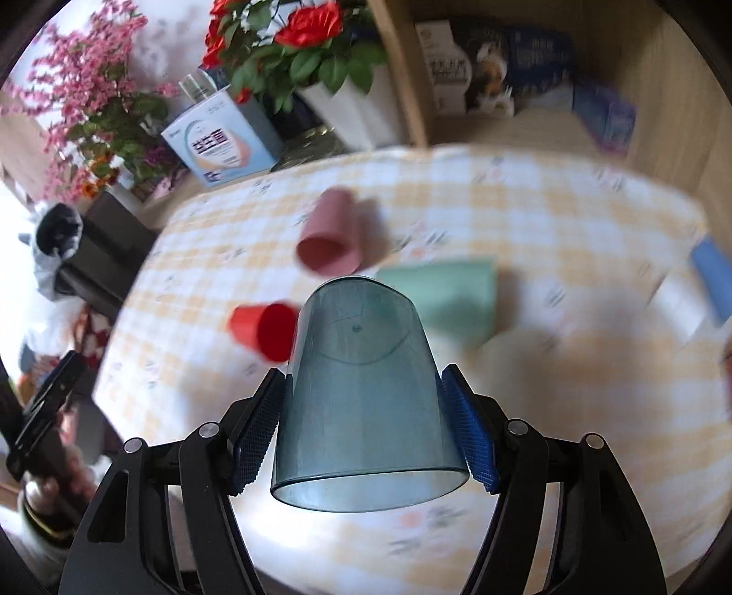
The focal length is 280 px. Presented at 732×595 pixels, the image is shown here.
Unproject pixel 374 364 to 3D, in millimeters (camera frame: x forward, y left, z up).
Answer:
(93, -5, -20)

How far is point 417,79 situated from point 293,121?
39.9cm

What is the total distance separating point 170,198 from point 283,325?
2.995 feet

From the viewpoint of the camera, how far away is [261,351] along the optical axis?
26.3 centimetres

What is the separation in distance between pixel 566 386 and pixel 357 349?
22.0 centimetres

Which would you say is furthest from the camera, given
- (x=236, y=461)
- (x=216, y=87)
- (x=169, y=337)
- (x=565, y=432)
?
(x=216, y=87)

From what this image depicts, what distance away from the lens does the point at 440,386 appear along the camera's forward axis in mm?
100

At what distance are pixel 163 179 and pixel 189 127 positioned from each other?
2.096 ft

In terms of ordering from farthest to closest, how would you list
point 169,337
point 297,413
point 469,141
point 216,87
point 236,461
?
point 216,87 → point 469,141 → point 169,337 → point 297,413 → point 236,461

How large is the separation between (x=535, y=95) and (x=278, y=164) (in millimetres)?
627

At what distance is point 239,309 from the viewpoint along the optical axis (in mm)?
297

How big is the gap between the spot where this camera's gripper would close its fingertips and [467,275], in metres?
0.126

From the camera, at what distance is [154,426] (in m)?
0.320

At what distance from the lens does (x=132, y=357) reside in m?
0.415

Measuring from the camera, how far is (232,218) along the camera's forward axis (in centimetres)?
49.0

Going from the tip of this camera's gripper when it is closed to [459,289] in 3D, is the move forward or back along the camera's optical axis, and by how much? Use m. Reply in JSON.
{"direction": "forward", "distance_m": 0.077}

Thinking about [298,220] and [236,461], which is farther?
[298,220]

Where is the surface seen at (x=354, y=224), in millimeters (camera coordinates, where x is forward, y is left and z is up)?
(311, 7, 90)

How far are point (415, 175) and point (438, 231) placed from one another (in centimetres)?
11.7

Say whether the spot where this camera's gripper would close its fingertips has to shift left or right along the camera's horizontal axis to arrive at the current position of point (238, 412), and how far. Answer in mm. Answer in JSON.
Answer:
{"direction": "left", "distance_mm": 40}

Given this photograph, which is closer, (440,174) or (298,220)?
(440,174)

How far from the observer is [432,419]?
8.2 cm

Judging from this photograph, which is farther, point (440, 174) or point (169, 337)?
point (169, 337)

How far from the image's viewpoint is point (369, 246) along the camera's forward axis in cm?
34.2

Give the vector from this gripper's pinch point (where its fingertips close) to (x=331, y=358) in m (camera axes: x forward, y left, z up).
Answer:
(-0.032, 0.011, 0.018)

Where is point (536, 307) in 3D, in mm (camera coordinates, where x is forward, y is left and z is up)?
(241, -174, -4)

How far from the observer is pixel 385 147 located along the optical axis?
42.4cm
